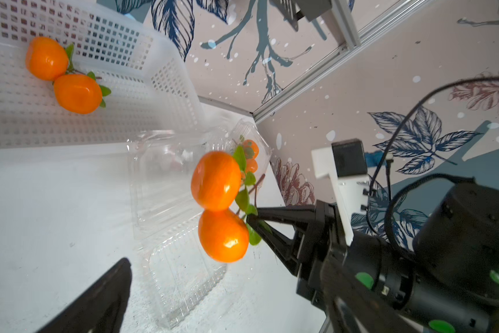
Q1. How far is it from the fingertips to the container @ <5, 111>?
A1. 379 mm

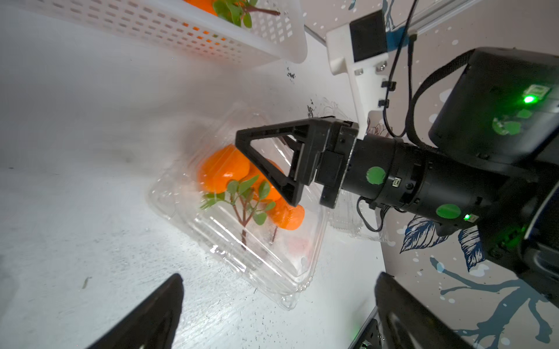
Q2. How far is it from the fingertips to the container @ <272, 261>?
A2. 234 mm

